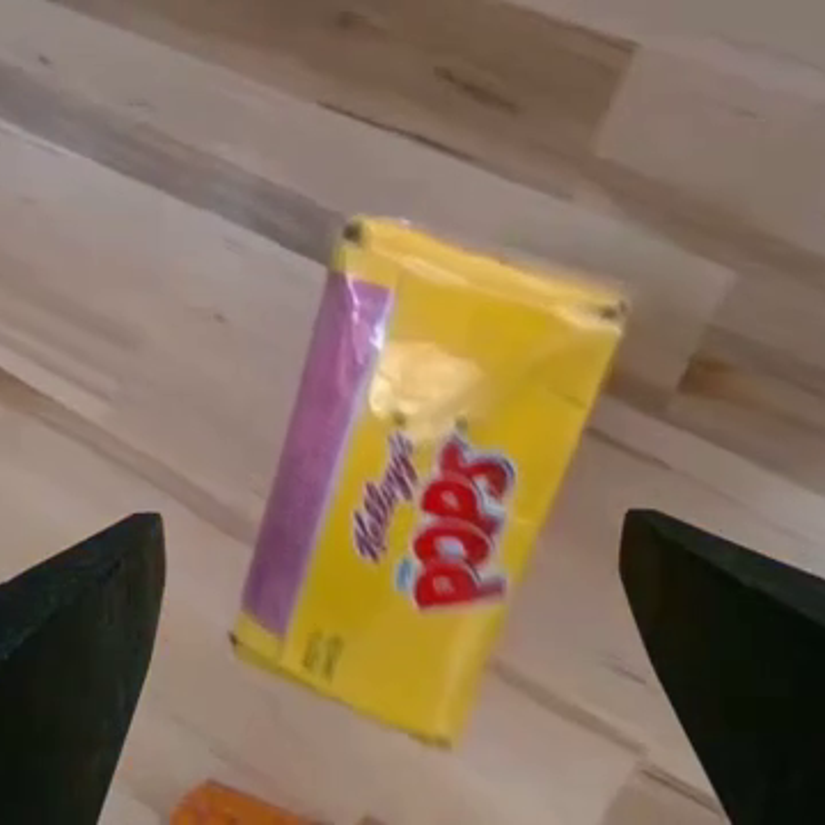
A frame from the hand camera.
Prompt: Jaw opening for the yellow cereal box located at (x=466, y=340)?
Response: Around 3.8 cm, I'd say.

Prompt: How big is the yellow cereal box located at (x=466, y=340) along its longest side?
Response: I make the yellow cereal box located at (x=466, y=340) about 6.6 cm.

